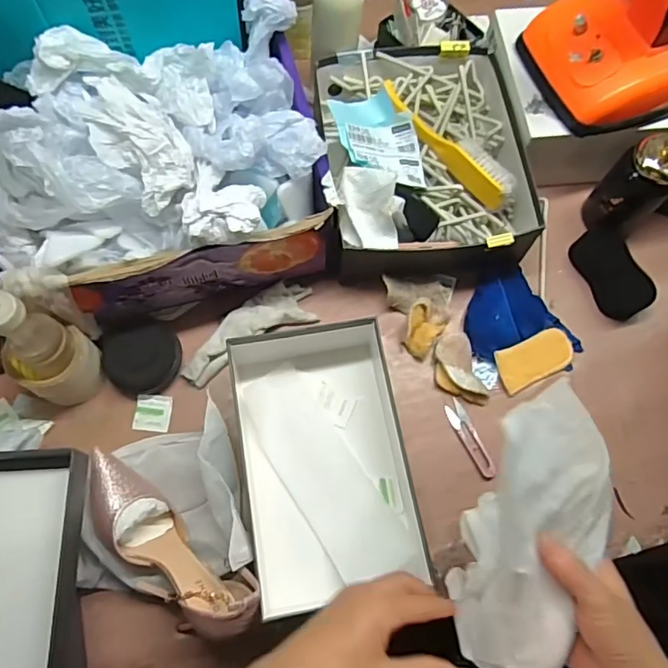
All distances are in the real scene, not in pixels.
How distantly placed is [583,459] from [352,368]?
1.145 feet

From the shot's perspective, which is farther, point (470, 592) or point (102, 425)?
point (102, 425)

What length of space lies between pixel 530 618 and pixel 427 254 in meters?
0.495

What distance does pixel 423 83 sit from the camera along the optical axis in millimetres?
776

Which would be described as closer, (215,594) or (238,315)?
(215,594)

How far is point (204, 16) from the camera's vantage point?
64.8 cm

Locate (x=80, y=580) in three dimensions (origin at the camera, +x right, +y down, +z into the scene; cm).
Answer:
(-27.5, 26.9, 57.2)

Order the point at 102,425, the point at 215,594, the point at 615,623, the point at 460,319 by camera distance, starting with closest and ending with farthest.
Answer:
the point at 615,623, the point at 215,594, the point at 102,425, the point at 460,319

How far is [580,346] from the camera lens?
27.85 inches

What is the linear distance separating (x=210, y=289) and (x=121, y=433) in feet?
0.680

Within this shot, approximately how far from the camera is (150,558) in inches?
22.09

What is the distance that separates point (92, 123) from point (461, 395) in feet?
1.734

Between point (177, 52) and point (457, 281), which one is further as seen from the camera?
point (457, 281)

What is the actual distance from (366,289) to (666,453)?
1.426 feet

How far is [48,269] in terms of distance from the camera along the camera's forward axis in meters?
0.574

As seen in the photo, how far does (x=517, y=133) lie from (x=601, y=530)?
52.7 cm

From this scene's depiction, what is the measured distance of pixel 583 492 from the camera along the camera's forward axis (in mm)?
390

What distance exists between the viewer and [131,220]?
624 millimetres

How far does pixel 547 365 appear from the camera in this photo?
0.695m

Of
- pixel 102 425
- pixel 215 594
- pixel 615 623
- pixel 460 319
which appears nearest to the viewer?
pixel 615 623

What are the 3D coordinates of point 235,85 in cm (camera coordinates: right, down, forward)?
(-11.2, -28.2, 62.1)

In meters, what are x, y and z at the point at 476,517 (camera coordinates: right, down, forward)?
(0.113, 0.146, 0.418)

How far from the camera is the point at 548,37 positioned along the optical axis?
2.279 feet
